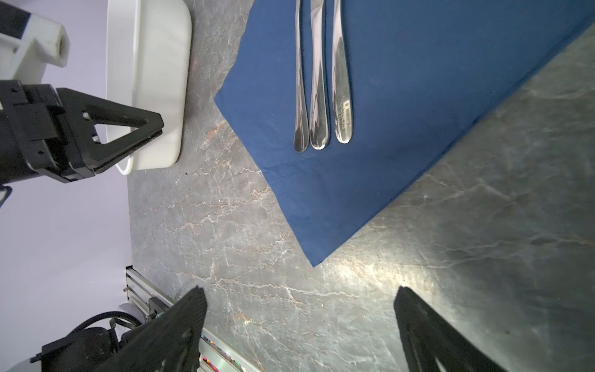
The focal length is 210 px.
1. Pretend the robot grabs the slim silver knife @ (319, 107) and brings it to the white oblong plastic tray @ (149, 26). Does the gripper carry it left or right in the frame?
left
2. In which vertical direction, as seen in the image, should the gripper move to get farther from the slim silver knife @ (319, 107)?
down
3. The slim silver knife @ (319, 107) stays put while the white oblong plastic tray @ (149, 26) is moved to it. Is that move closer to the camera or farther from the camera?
closer
